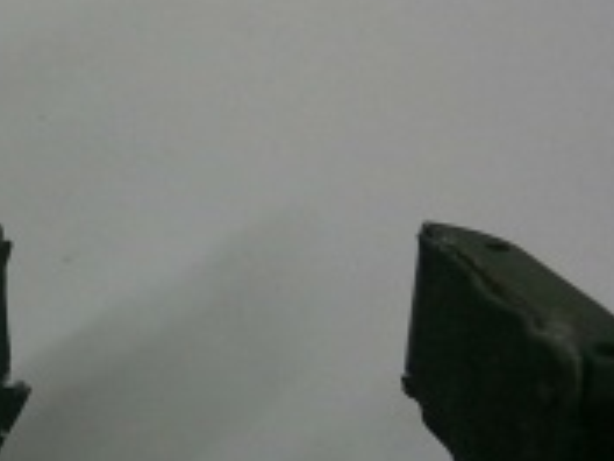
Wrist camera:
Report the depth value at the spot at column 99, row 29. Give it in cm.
~15.6 centimetres

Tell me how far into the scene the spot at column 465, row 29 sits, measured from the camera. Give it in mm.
~200 millimetres

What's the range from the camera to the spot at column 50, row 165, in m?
~0.139 metres

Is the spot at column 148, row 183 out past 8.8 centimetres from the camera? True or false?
true

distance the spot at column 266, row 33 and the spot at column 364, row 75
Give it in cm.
~2.5 centimetres

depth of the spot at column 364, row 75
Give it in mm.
~180 millimetres

